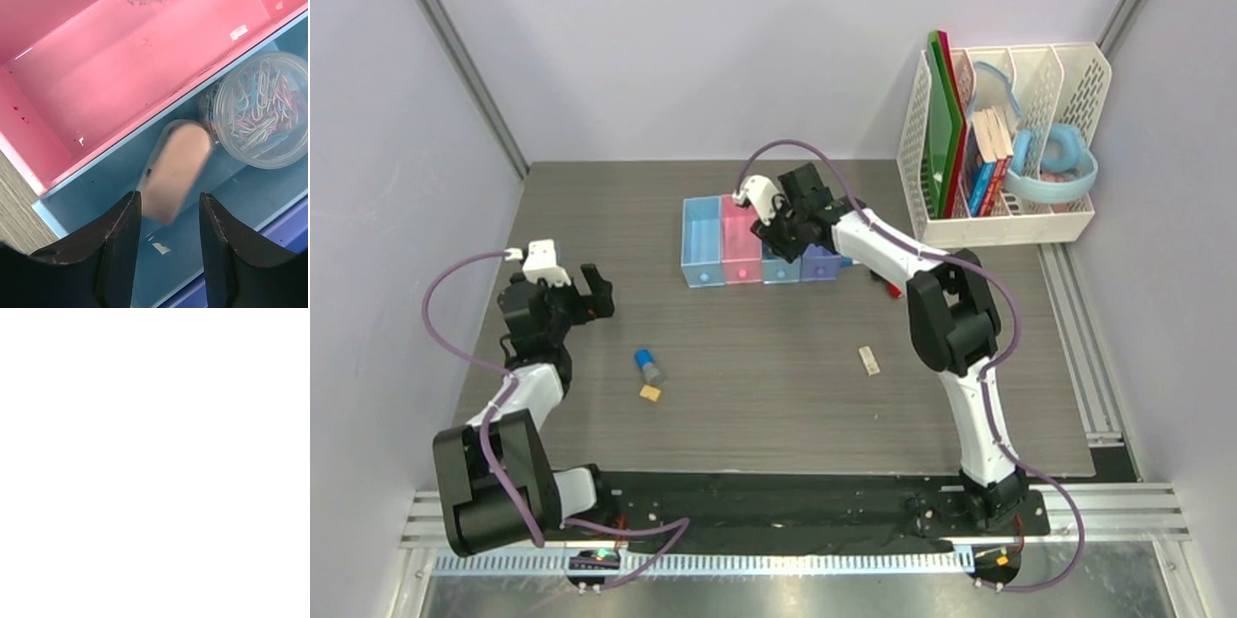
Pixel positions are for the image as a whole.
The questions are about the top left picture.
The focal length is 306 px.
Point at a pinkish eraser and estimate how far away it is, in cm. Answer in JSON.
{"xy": [176, 172], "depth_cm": 16.1}
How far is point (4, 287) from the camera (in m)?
0.04
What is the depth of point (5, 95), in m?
0.14
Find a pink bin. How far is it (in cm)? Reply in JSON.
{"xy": [80, 70], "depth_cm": 18.3}
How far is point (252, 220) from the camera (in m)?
0.15
